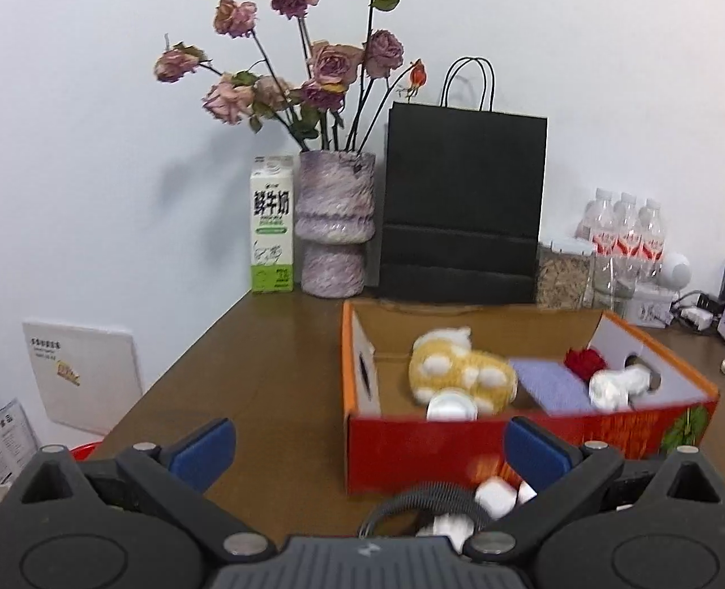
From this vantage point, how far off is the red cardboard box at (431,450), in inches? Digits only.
10.1
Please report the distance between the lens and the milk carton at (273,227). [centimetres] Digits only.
69.4
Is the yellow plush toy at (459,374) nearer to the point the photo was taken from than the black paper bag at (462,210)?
Yes
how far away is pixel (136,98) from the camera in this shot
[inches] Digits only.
29.1
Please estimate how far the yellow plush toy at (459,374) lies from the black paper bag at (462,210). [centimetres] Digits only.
35.5
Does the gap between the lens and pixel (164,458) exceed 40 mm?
Yes
